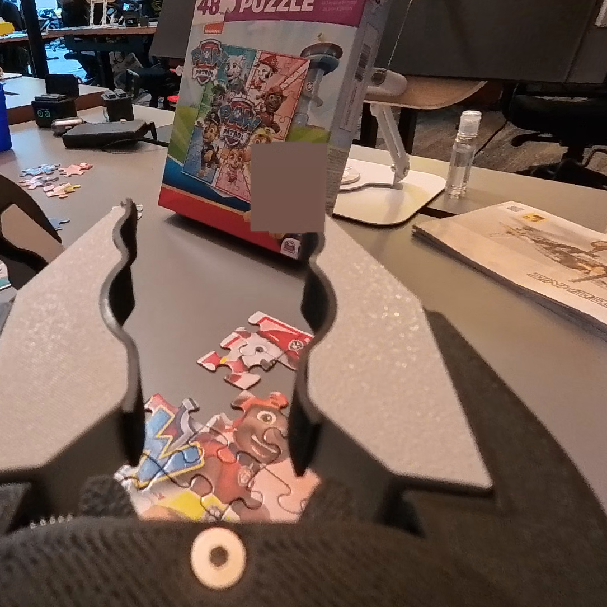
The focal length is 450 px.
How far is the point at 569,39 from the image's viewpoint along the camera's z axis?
31.0 centimetres

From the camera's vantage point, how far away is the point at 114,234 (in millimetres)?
106

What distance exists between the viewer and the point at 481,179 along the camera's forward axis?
0.572 m

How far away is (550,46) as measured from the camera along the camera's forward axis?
1.035 ft

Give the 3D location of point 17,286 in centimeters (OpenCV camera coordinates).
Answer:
(-21.1, -1.4, 29.9)

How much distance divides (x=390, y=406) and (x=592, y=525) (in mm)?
26

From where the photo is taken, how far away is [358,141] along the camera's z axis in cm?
219.9

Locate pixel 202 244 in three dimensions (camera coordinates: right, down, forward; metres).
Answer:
(-0.098, -0.059, 0.413)

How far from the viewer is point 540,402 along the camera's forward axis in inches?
11.19

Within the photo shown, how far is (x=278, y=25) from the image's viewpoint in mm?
346

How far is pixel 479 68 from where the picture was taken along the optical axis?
0.338 meters

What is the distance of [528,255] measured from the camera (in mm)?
408

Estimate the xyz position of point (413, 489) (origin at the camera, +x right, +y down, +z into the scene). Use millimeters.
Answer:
(14, 24, 69)
